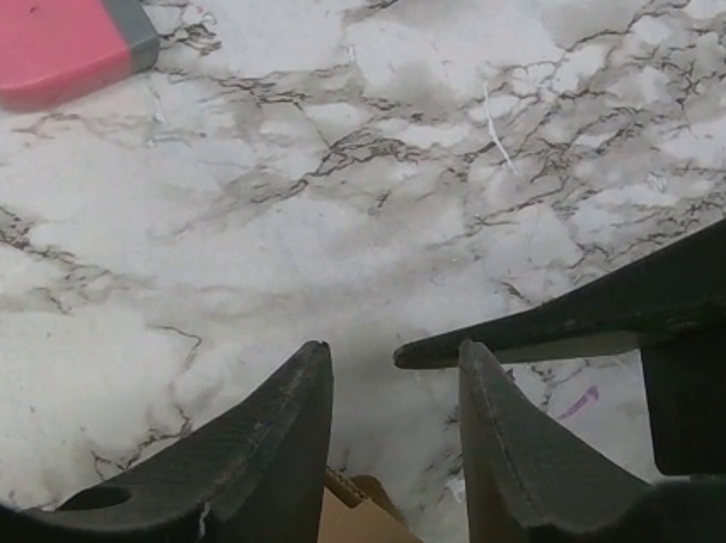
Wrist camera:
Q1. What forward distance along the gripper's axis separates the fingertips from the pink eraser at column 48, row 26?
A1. 4.4 inches

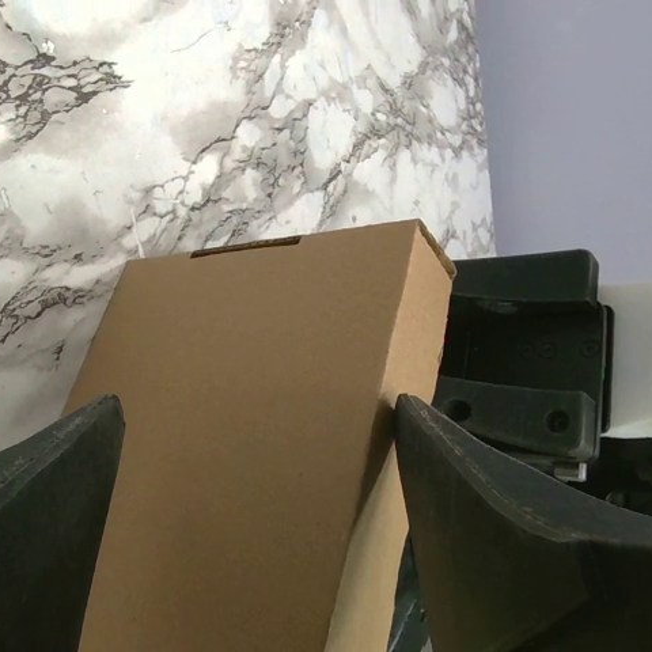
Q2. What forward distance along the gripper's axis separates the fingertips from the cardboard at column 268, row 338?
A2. 1.2 inches

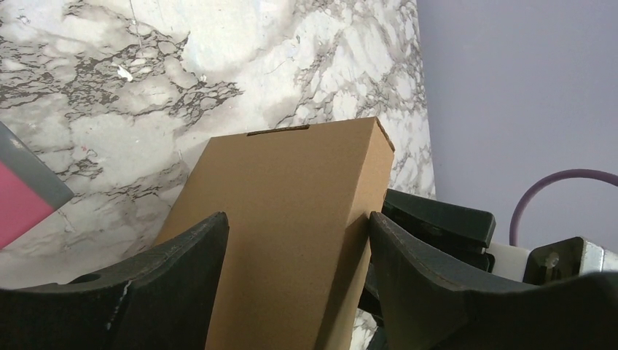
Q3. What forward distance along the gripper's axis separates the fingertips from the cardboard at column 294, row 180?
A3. 0.8 inches

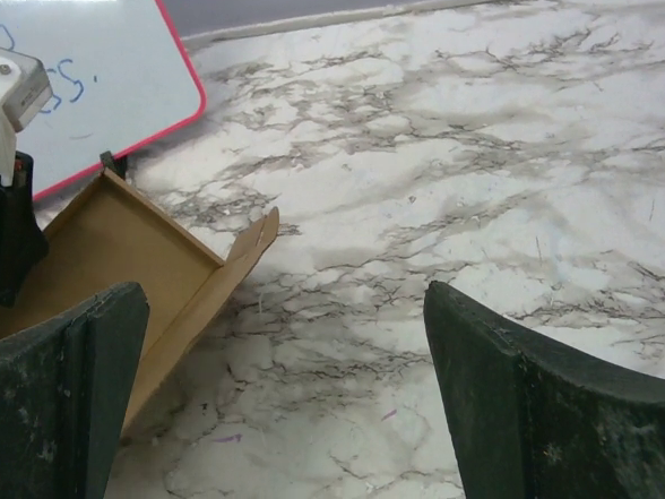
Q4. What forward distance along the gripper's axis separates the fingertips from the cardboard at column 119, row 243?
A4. 6.2 inches

